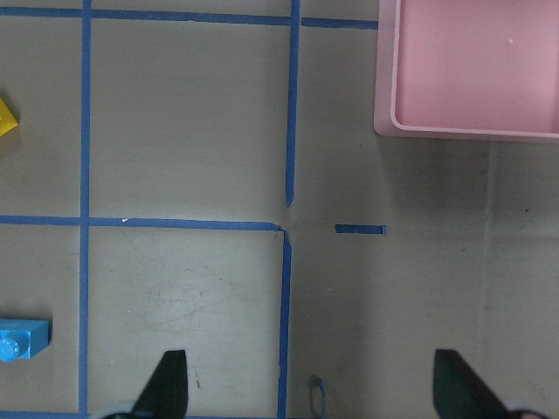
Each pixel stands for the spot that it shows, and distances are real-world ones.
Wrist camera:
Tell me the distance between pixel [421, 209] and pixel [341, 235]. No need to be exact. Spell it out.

ten centimetres

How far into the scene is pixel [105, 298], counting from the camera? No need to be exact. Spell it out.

forty-eight centimetres

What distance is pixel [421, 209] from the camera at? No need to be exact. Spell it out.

forty-eight centimetres

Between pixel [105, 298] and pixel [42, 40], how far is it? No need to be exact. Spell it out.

thirty-one centimetres

